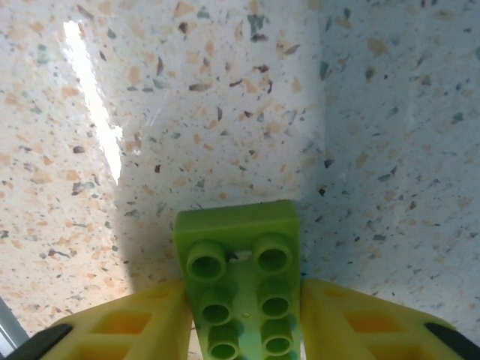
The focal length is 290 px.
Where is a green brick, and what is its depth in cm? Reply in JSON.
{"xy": [238, 251], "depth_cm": 7.5}
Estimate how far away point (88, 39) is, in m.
0.060
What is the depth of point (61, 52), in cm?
6.1
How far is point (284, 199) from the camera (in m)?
0.080
